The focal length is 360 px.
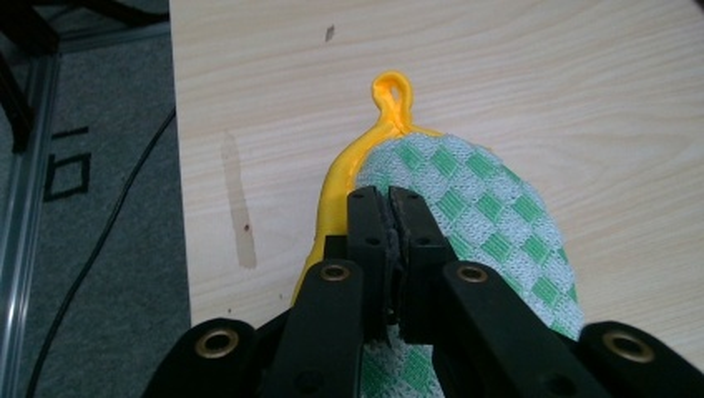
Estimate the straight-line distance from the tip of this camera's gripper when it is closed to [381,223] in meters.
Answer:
0.020

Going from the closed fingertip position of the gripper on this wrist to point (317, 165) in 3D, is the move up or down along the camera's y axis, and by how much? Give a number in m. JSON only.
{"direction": "up", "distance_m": 0.027}

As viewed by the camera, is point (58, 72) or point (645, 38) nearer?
point (645, 38)

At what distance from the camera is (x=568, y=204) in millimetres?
201

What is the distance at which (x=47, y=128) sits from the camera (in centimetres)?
100.0

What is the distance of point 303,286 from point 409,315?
2.8cm

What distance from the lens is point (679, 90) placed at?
0.752ft

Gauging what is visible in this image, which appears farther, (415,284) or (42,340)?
(42,340)

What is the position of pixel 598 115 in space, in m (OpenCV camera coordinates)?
(0.156, -0.052, 0.224)

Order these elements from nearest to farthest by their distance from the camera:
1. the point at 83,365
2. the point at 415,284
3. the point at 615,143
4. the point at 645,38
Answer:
the point at 415,284, the point at 615,143, the point at 645,38, the point at 83,365

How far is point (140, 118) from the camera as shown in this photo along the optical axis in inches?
39.69

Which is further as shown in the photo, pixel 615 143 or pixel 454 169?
pixel 615 143

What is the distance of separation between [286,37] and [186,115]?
0.293ft

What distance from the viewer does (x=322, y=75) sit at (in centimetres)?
24.2

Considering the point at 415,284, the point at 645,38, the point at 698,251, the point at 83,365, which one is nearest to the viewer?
the point at 415,284

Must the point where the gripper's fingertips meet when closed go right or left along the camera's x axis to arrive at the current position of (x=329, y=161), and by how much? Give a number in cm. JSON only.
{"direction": "left", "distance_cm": 2.3}

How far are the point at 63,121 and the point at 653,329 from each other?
1.303 m

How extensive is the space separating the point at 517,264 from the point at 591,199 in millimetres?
107

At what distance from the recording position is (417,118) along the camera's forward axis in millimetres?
226

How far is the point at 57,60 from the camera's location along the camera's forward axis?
110.5 cm

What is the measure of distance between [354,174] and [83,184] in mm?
1043

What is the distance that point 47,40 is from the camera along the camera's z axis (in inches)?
42.79

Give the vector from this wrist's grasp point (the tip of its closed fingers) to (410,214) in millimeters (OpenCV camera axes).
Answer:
(5, -2, -17)

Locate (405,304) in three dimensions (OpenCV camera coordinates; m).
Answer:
(0.013, 0.024, 0.082)

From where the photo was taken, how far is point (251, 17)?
266mm

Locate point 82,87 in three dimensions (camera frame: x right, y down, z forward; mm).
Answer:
(-796, -331, 1058)

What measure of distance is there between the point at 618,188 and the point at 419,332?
0.187 metres
